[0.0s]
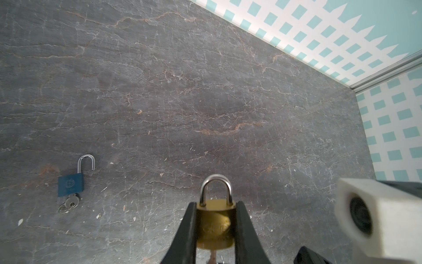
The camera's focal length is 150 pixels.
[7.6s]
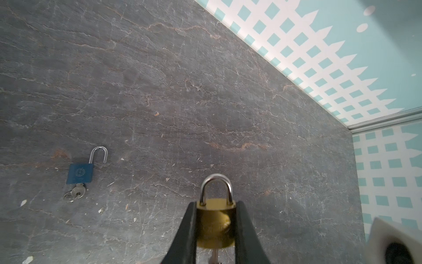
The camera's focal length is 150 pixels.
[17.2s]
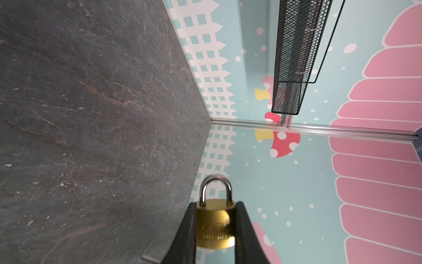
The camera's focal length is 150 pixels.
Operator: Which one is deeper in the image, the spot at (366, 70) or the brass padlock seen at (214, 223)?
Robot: The spot at (366, 70)
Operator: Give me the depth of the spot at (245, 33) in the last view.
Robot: ~50.2 centimeters
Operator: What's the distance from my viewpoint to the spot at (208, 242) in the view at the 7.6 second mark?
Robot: ~6.4 centimeters
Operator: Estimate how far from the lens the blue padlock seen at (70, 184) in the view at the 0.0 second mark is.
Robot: ~19.9 centimeters
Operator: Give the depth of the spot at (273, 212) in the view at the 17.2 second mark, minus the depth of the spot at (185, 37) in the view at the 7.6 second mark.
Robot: 28.2 centimeters
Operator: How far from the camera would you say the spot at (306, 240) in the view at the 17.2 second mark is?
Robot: ~56.8 centimeters
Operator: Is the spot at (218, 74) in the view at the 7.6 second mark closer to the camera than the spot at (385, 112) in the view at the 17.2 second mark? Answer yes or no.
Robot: Yes
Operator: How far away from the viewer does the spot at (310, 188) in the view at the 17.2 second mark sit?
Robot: ~65.2 centimeters
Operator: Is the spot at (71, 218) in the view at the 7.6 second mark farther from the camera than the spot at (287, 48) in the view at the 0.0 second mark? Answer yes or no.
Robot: No
